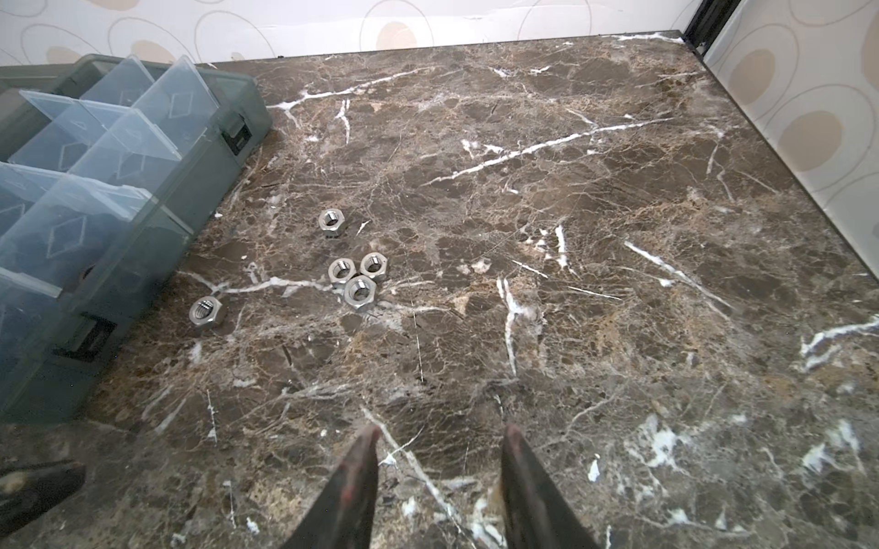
**Question:** Estimate how much forward motion is left before the fingertips draw level with the box seen at [138, 247]. No need to be exact. Tell me briefly.
**Answer:** Close to 142 millimetres.

**Question:** How far across, left or right, is the box seen at [138, 247] from the jaws? No need to be exact. Tell me briefly.
**Answer:** 219 millimetres to the left, more or less.

